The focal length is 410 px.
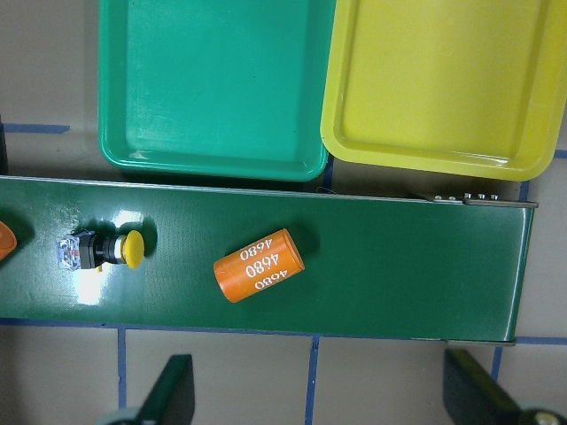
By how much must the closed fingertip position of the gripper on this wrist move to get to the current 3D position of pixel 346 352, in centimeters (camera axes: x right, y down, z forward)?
(6.6, 12.1, 36.3)

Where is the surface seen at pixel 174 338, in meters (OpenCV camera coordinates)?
(-0.139, 0.158, 0.516)

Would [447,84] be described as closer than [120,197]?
No

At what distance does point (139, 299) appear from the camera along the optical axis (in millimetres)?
433

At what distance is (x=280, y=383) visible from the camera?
1.737 ft

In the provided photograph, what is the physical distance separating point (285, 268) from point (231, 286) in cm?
5.6

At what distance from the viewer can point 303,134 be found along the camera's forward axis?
474 millimetres

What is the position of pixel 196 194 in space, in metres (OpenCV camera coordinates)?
(-0.090, -0.018, 0.415)

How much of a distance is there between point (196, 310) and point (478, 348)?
0.362 meters

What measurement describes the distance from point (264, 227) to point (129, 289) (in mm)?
156

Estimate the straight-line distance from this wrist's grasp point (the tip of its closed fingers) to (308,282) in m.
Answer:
0.274

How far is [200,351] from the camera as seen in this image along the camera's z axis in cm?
52.0

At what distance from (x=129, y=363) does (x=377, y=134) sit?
0.417 metres

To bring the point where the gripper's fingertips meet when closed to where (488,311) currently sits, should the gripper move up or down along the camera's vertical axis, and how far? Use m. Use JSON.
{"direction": "down", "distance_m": 0.049}

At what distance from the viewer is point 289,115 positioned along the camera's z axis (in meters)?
0.470

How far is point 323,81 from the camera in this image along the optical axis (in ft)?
1.459

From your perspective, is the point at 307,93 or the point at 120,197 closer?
the point at 120,197

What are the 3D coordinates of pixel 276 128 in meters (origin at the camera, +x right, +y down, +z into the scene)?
(-0.010, -0.096, 0.472)

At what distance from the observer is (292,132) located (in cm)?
47.3

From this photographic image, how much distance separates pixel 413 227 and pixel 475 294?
10.2 cm

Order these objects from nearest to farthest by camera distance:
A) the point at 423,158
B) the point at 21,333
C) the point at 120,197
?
the point at 120,197, the point at 423,158, the point at 21,333

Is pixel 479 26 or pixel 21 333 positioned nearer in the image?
pixel 479 26

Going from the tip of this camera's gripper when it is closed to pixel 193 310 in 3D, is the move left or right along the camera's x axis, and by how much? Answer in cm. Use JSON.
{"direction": "left", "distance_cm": 10.9}

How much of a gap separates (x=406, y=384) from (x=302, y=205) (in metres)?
0.292

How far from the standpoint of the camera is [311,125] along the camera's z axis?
46.7 centimetres

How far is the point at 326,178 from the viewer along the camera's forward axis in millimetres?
485

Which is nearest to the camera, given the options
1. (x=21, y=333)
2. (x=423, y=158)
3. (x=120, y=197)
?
(x=120, y=197)
